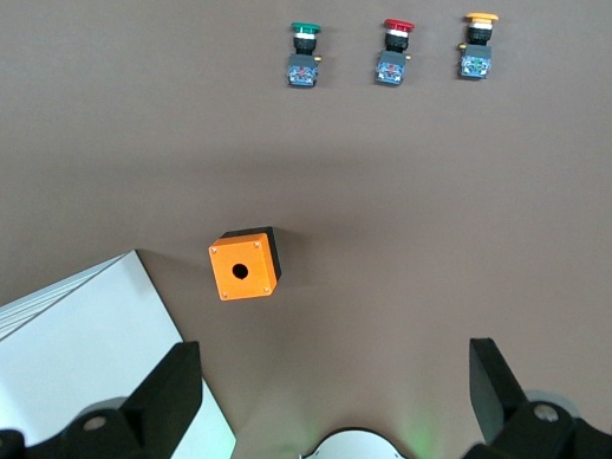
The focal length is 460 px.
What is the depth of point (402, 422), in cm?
71.5
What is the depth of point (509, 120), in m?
0.605
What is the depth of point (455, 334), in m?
0.676
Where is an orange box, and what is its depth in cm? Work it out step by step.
Location: (242, 257)
Opposite edges: (213, 270), (277, 258)
Size in the image = sqrt((277 - 213)^2 + (270 - 258)^2) = 65 px
Physical size ≈ 8.5 cm
Distance = focal length * physical size / size in the image = 460 * 8.5 / 65 = 60.2 cm
